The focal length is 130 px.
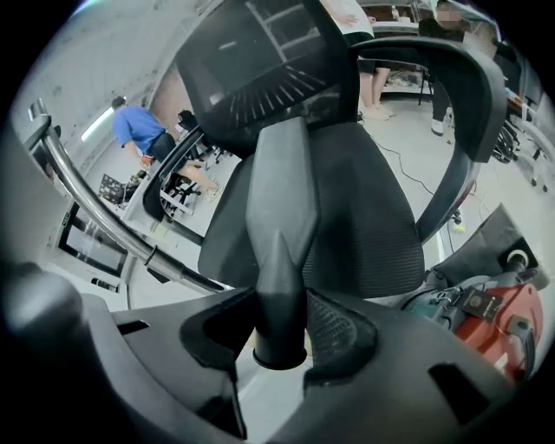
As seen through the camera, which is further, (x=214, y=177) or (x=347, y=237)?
(x=214, y=177)

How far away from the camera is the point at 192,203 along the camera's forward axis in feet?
6.441

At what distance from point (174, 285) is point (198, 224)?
809 mm

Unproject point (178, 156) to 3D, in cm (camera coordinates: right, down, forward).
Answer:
(-30.4, -20.4, 30.3)

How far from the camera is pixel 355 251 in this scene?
16.9 centimetres

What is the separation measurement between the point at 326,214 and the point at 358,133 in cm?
26.0

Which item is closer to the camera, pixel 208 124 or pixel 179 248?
pixel 208 124

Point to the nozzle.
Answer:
(281, 199)

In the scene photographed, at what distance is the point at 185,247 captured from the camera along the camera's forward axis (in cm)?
143.3

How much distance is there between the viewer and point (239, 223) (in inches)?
12.31

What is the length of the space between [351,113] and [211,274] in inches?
22.34

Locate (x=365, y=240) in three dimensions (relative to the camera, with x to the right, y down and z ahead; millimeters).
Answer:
(120, 21, 169)

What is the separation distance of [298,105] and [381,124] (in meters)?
1.251

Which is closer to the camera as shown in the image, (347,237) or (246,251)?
(347,237)

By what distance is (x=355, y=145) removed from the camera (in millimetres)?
257

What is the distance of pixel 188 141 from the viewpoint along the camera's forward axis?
327mm

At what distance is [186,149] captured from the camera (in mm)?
328

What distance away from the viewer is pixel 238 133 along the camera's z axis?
0.373 metres
